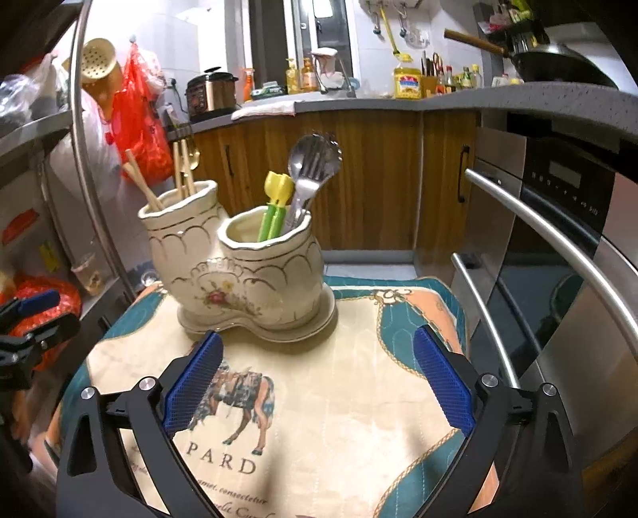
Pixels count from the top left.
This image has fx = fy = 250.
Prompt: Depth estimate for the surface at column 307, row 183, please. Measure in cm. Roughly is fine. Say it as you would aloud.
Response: twenty-one centimetres

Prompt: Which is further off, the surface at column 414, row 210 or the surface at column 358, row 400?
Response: the surface at column 414, row 210

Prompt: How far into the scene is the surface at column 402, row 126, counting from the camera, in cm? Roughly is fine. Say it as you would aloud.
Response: eighty-three centimetres

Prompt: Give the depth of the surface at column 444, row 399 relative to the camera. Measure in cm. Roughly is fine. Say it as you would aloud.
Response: seven centimetres

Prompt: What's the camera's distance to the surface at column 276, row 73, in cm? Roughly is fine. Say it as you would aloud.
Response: one hundred twenty-seven centimetres

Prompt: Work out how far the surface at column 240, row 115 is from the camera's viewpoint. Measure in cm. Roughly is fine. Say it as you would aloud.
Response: eighty-four centimetres

